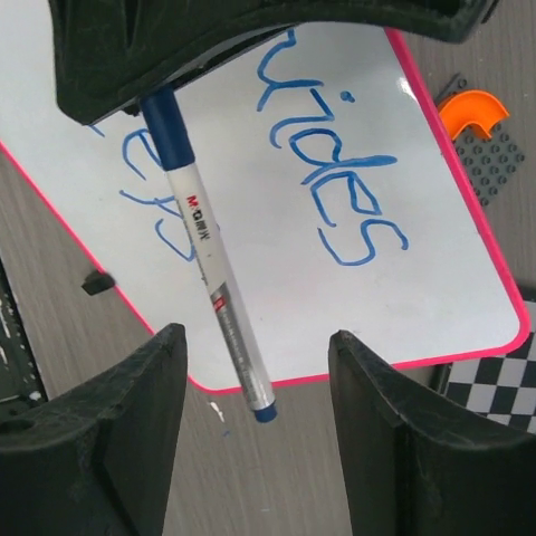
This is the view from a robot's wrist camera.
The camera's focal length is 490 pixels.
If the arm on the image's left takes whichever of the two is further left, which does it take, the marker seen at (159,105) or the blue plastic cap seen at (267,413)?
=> the marker
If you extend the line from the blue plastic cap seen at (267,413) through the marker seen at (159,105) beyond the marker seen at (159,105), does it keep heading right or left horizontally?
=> left
